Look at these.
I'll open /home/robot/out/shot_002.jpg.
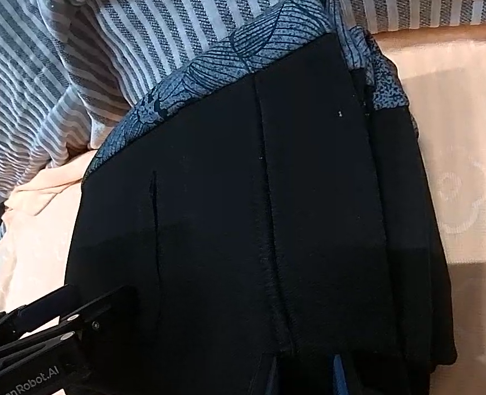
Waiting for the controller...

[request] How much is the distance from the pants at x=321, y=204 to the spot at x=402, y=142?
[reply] They're about 41 mm apart.
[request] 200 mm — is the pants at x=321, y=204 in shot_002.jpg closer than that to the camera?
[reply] Yep
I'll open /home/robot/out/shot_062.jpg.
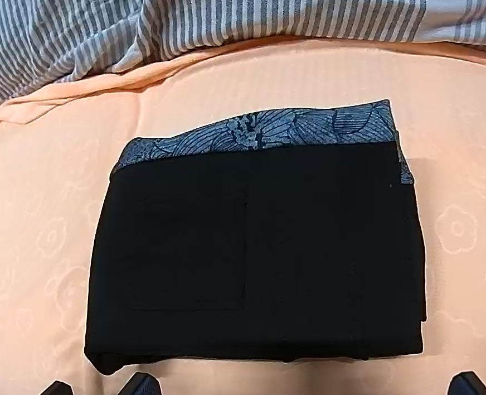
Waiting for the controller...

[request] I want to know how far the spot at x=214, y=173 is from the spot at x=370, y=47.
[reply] Approximately 298 mm.
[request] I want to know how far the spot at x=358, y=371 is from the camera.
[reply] It's 254 mm away.
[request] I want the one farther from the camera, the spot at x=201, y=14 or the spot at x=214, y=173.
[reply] Looks like the spot at x=201, y=14.
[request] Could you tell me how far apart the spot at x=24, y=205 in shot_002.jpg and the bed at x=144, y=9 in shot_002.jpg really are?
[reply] ~399 mm
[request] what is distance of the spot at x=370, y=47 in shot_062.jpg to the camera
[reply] Close to 412 mm.
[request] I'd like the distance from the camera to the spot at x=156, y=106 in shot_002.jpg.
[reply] Somewhere near 205 mm.
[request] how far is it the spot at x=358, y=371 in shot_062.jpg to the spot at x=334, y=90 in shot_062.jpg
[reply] Estimated: 312 mm.
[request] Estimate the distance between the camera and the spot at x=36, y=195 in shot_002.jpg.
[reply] I'd say 451 mm.
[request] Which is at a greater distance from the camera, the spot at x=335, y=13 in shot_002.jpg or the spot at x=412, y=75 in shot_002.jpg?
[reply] It's the spot at x=412, y=75 in shot_002.jpg.
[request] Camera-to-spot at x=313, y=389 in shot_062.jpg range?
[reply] The spot at x=313, y=389 in shot_062.jpg sits about 259 mm away.
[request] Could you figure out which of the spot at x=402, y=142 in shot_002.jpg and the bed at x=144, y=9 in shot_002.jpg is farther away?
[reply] The bed at x=144, y=9 in shot_002.jpg, by depth.
